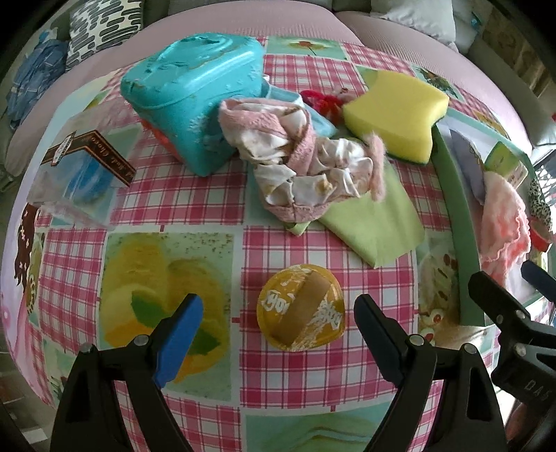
Operator: Who's closer to the camera, the surface at (x=317, y=65) or the surface at (x=236, y=126)? Answer in JSON.
Robot: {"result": "surface at (x=236, y=126)"}
Operator: closer one? the surface at (x=413, y=165) / the surface at (x=440, y=281)
Answer in JSON.
Robot: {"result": "surface at (x=440, y=281)"}
Operator: Checking: how far is the surface at (x=375, y=400) from the surface at (x=196, y=352) (centimeters)? Answer in JSON.
Robot: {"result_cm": 13.2}
Operator: need distance the surface at (x=413, y=165) to the surface at (x=440, y=281)
In centimeters, please. Answer in JSON.
Robot: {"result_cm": 10.8}
Operator: please estimate depth for the surface at (x=375, y=400)
In centimeters, please. Answer in JSON.
Robot: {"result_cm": 10.9}
Operator: What is the direct line distance between the surface at (x=317, y=65) and the surface at (x=236, y=126) (centimeters)? Answer in JSON.
Robot: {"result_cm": 21.2}
